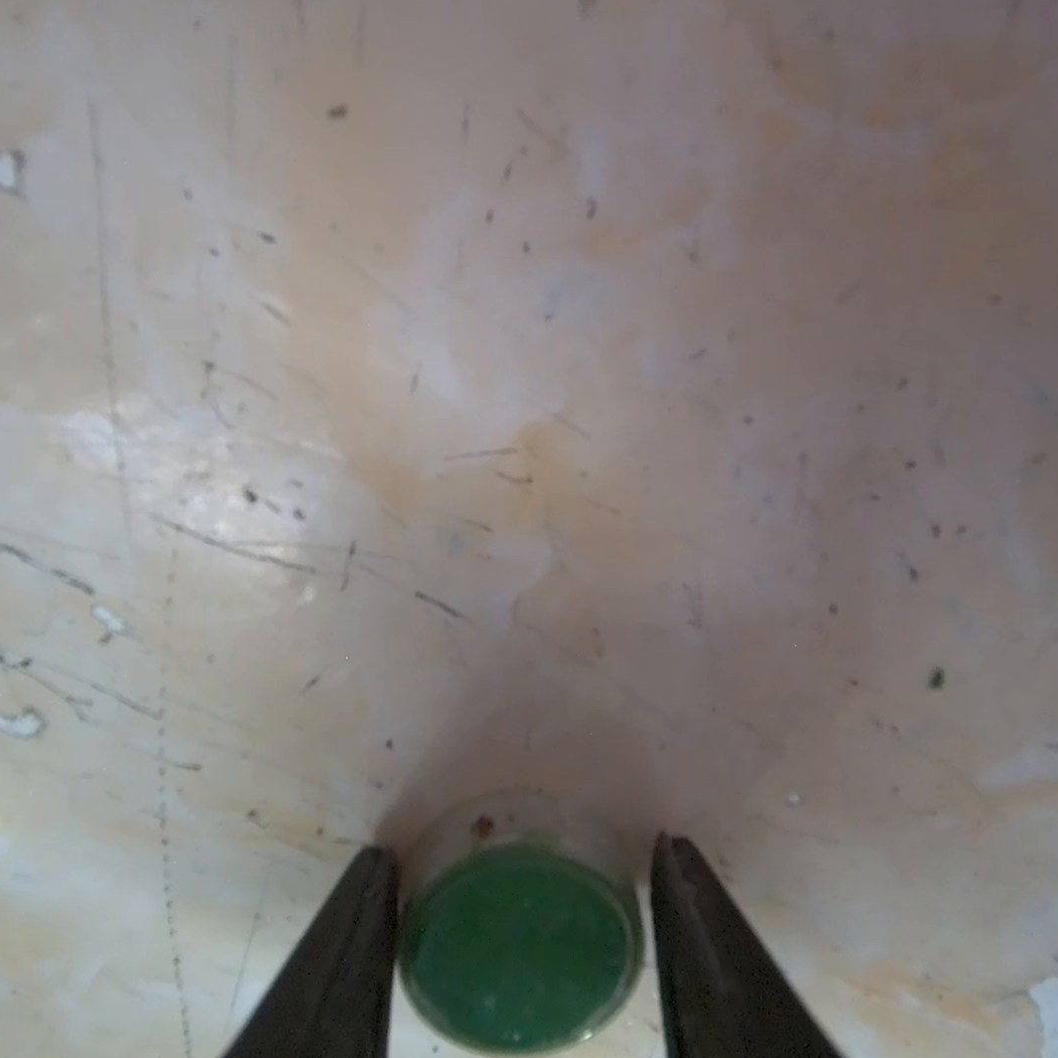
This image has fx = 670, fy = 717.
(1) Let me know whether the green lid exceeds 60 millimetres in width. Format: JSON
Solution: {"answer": false}
